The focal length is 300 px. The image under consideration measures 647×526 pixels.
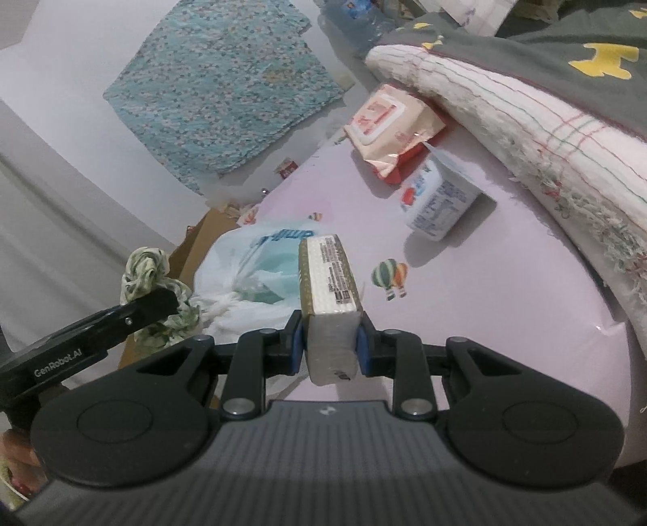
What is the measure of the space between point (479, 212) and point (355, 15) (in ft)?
5.003

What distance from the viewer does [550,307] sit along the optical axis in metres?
0.141

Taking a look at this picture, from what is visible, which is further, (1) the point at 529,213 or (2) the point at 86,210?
(2) the point at 86,210

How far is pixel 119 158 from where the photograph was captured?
1.577 meters

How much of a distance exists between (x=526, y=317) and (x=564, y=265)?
0.137 ft

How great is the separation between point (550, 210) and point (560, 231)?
0.016 metres

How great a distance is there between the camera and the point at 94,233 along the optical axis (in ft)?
4.871

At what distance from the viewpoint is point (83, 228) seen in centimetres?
143.9

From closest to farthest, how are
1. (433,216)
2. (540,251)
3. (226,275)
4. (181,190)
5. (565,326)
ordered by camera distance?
(565,326), (540,251), (433,216), (226,275), (181,190)

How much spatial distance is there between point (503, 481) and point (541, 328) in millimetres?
143

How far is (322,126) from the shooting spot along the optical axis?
5.978 feet

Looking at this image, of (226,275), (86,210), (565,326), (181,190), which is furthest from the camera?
(181,190)

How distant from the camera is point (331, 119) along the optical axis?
5.881ft

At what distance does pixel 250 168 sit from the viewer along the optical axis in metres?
1.966

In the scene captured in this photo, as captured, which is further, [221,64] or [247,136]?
[247,136]

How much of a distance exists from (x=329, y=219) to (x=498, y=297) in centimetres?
26.6

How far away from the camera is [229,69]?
1.532 m

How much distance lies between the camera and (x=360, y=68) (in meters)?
1.572

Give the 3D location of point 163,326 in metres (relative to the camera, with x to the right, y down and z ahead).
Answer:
(-0.111, 0.051, 0.182)

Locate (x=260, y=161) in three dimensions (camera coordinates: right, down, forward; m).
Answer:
(-0.443, -0.612, 1.945)

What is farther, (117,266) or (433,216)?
(117,266)

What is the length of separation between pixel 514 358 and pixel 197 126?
2058mm

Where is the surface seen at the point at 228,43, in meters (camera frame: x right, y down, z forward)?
(-0.582, -1.247, 1.426)
